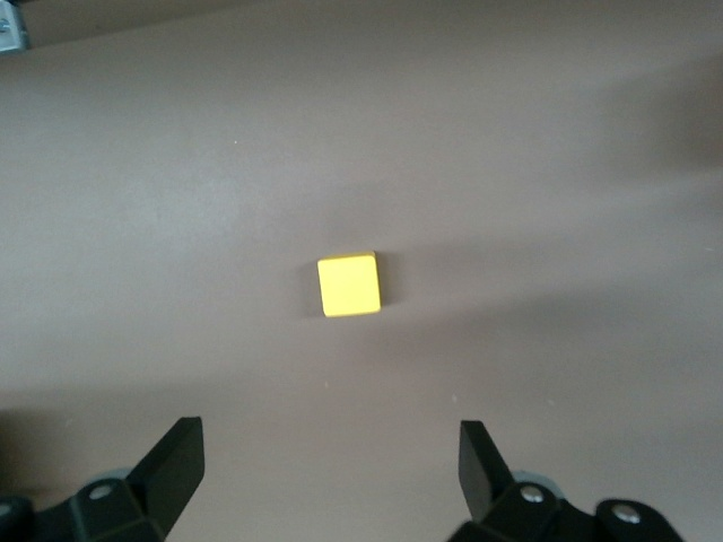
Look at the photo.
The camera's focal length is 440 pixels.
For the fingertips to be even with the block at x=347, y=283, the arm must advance 21 centimetres.
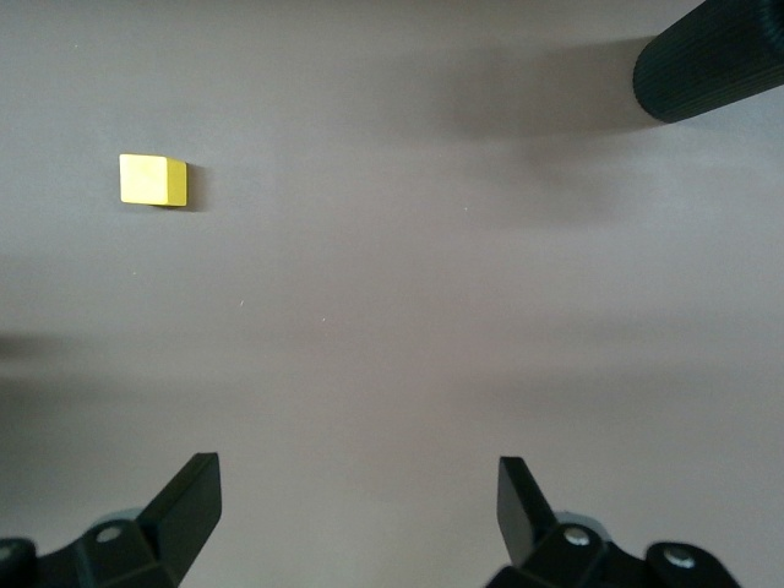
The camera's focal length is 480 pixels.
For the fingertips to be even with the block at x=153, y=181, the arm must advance 34 centimetres.
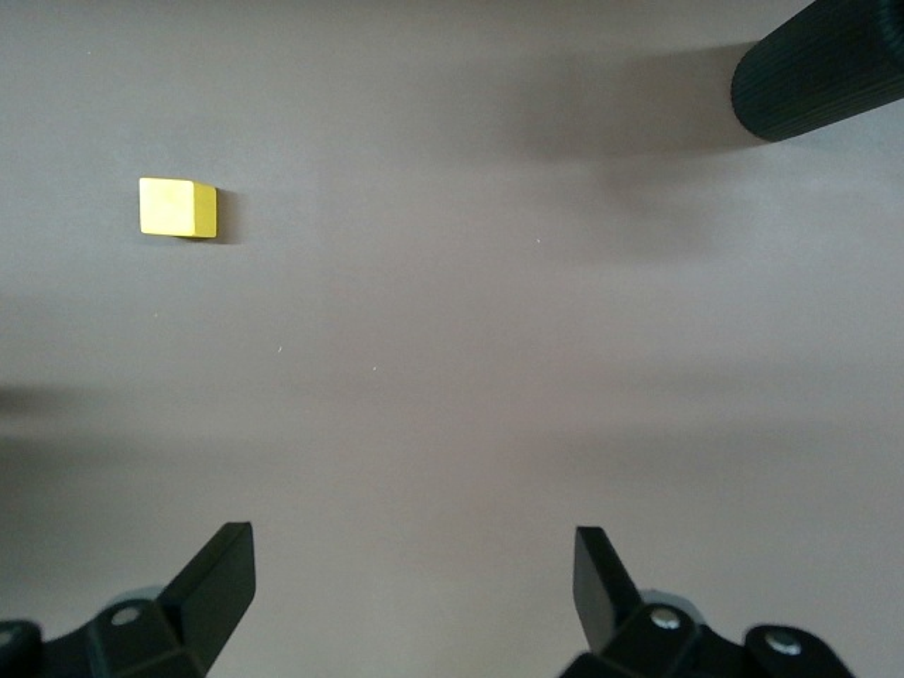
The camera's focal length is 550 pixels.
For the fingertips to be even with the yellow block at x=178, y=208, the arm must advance 34 centimetres.
